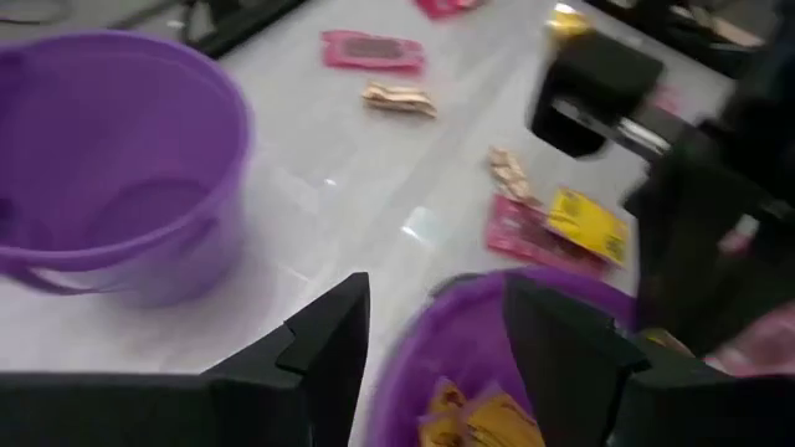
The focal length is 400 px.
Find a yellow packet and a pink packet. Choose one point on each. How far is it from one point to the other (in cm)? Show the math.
Yellow packet: at (580, 221), depth ≈ 37.0 cm
Pink packet: at (354, 50), depth ≈ 43.5 cm
Gap across the image ≈ 28.5 cm
Depth gap = 43.5 − 37.0 = 6.5 cm
Distance = √(gap across the image² + depth gap²) = √(28.5² + 6.5²) = 29.2 cm
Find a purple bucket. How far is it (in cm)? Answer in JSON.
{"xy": [126, 113], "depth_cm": 26.1}
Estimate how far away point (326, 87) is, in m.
0.404
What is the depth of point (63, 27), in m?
1.443
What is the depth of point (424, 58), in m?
0.457
